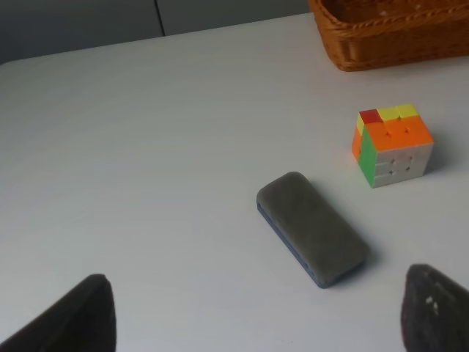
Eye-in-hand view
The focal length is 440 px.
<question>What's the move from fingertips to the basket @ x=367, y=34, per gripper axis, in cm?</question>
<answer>13.9 centimeters right; 2.9 centimeters up; 40.6 centimeters forward</answer>
